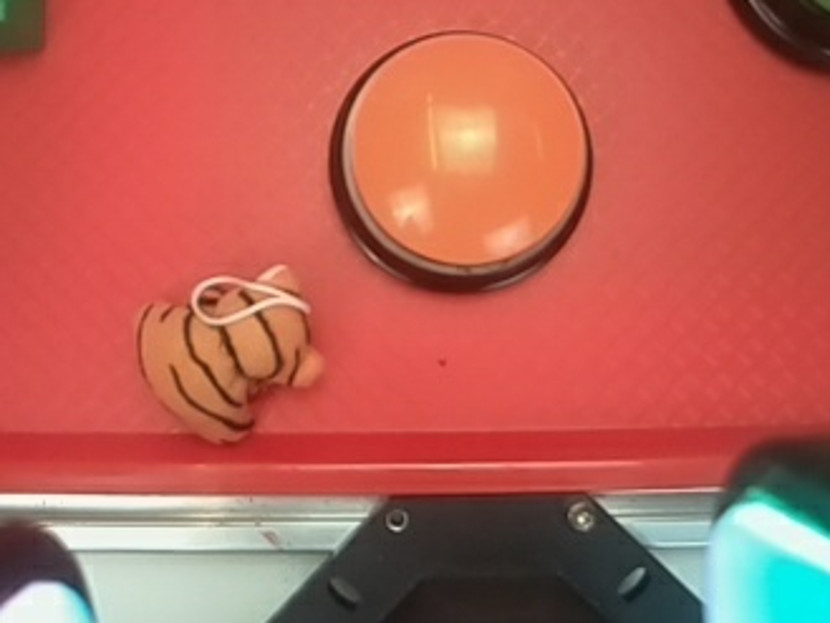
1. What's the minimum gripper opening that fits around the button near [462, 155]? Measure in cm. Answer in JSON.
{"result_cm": 8.0}
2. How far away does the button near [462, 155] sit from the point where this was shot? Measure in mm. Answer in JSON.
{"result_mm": 258}
